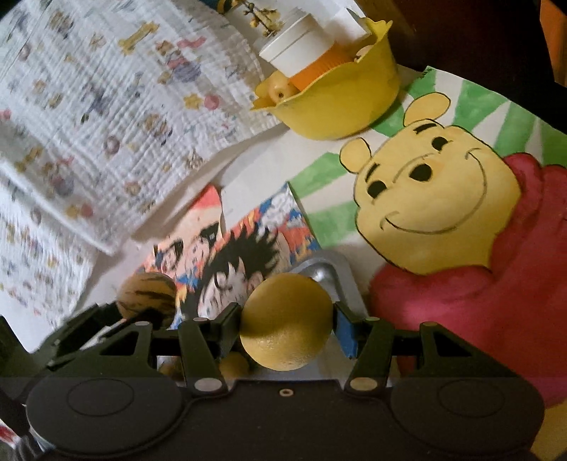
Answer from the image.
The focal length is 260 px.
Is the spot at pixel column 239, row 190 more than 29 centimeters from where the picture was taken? yep
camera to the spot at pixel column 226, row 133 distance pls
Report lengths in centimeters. It's 39.4 centimeters away.
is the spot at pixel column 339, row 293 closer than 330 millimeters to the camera yep
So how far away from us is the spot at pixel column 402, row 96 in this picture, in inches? It's roughly 10.8 inches from the lens.
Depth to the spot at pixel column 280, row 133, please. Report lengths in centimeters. 43.9 centimeters from the camera.
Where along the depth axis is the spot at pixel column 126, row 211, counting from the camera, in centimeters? The depth is 42.9 centimeters.
